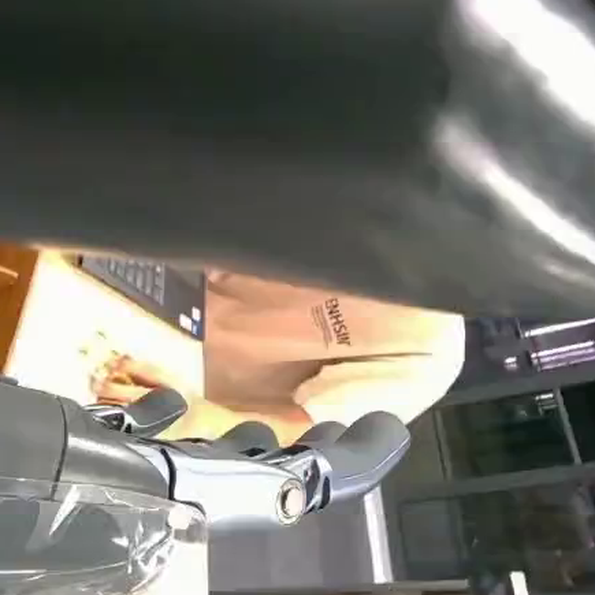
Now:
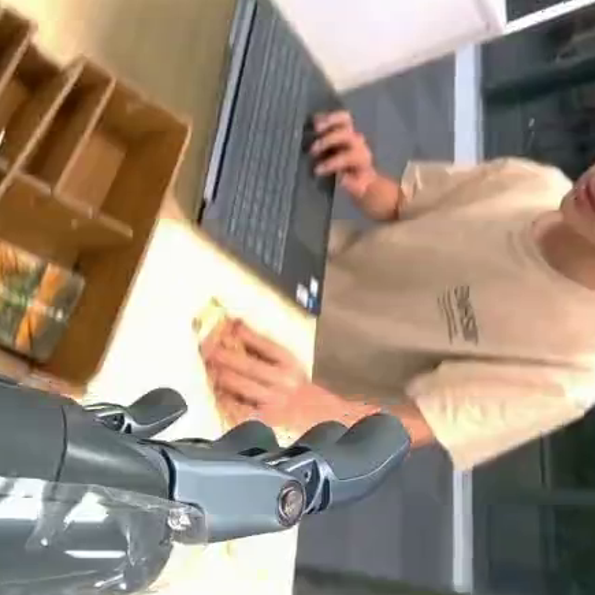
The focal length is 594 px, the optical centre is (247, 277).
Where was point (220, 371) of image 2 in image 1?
[116, 398]
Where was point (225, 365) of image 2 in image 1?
[120, 393]
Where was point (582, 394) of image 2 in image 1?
[443, 376]
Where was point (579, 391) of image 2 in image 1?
[437, 377]
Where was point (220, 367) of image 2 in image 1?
[116, 394]
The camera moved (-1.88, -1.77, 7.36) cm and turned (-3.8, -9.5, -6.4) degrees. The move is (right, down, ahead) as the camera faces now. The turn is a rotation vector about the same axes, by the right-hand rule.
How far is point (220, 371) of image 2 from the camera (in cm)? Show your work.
Match in image 1: (116, 398)
Lens distortion: small
Without the rotation = (116, 398) rotated by (3.8, 9.5, 6.4) degrees = (207, 346)
Parallax in y = 346 - 371 = -25 px
Pixels from centre = 346 - 277 = 69 px
Depth = (focal length * move down - pixels from centre * move ahead) / parallax = (594 * (-1.77) - 69 * 7.36) / (-25) = (-1051.38 - 507.84) / (-25) = -1559.22 / (-25) = 62.4 cm
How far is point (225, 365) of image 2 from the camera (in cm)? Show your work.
Match in image 1: (120, 393)
Lens distortion: small
Without the rotation = (120, 393) rotated by (3.8, 9.5, 6.4) degrees = (211, 341)
Parallax in y = 341 - 365 = -24 px
Pixels from centre = 341 - 277 = 64 px
Depth = (focal length * move down - pixels from centre * move ahead) / parallax = (594 * (-1.77) - 64 * 7.36) / (-24) = (-1051.38 - 471.04) / (-24) = -1522.42 / (-24) = 63.4 cm
